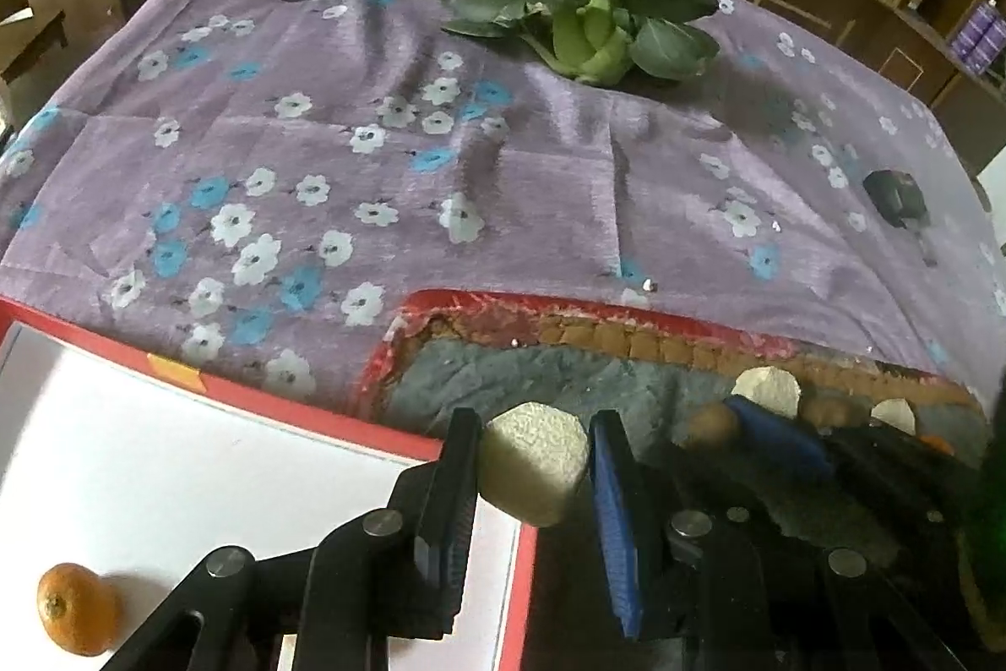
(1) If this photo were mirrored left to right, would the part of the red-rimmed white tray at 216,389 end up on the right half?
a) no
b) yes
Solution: b
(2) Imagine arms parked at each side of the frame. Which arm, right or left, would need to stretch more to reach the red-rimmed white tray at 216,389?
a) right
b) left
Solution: a
